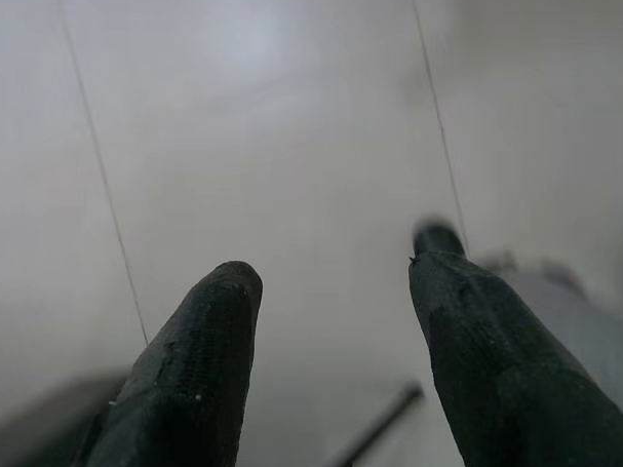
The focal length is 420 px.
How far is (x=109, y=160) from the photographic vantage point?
0.72 metres

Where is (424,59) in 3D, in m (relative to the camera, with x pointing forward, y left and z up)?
(0.593, -0.161, 0.249)

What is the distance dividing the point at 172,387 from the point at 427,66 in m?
0.62

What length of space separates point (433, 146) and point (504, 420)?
1.910 ft

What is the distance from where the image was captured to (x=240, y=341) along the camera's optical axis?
0.261 feet

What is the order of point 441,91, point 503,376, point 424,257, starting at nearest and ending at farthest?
point 503,376 < point 424,257 < point 441,91

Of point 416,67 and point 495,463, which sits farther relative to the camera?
point 416,67

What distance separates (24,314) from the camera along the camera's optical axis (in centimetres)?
84.5

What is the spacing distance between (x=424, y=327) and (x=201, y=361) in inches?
1.83

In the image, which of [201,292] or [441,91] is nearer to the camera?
[201,292]

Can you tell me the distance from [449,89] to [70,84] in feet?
2.08

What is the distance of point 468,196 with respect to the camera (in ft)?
1.97

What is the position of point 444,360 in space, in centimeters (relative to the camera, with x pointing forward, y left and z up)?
(7.6, -2.4, -2.3)

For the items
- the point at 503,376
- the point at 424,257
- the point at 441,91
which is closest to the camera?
the point at 503,376

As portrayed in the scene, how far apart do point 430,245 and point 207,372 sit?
0.56 m

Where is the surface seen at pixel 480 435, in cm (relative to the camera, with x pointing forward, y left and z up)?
(6.6, -2.7, -3.2)

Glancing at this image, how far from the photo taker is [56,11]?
70.9cm

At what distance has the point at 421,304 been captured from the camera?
0.295ft

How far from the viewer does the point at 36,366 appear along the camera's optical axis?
853 millimetres

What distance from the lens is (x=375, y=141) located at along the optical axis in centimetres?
61.4

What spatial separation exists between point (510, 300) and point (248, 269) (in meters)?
0.06

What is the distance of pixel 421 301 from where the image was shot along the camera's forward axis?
9.0 centimetres
